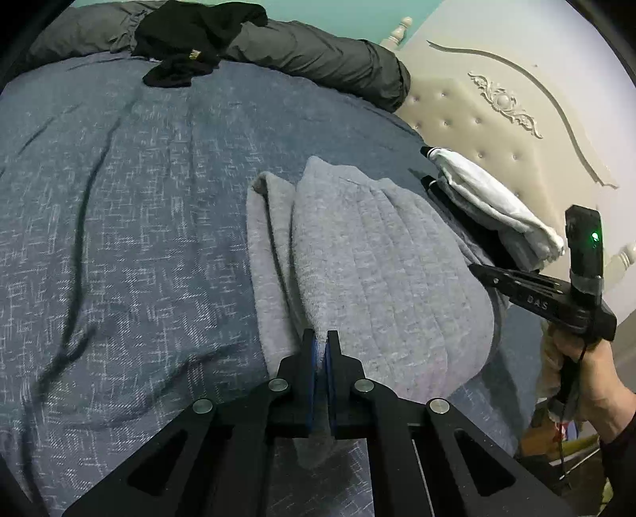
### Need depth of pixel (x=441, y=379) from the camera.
Depth: 0.136 meters.

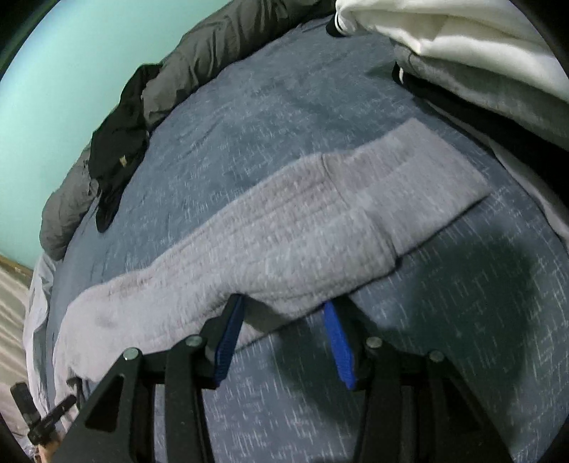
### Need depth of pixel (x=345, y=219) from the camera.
Depth: 0.116 meters.

